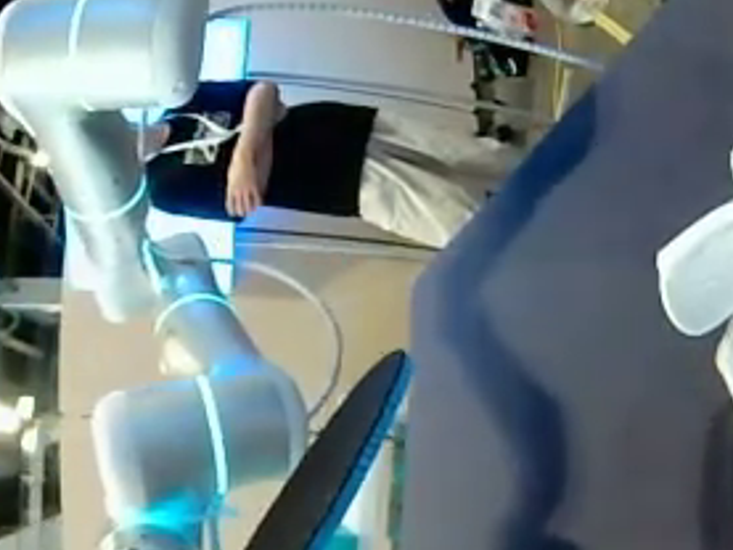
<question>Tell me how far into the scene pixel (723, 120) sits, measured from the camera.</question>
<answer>33.6 cm.</answer>
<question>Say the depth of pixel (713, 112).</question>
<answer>Maybe 34.6 cm.</answer>
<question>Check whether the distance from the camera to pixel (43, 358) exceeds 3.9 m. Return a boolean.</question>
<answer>true</answer>
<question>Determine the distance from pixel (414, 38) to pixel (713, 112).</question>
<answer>Roughly 255.0 cm in a straight line.</answer>
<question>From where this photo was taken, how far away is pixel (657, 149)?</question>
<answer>I'd estimate 41.5 cm.</answer>
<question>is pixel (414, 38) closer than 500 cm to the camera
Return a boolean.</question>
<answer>true</answer>
